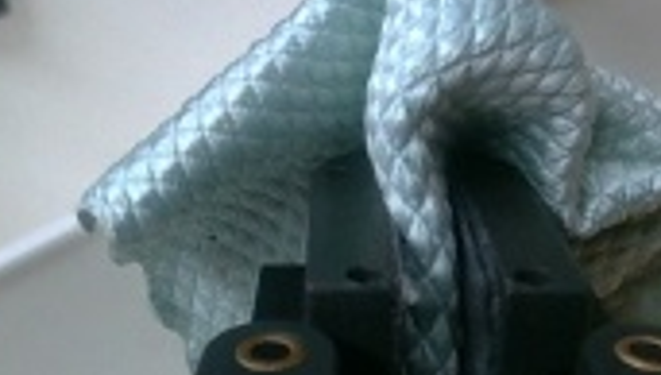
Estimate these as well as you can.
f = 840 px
What's the distance between pixel (500, 175) and the pale blue cloth located at (438, 86)?
0.014 m.
What's the distance between pixel (554, 284) and pixel (59, 44)?
0.242 m.
What's the distance between pixel (334, 86) and pixel (268, 125)?
0.009 m.
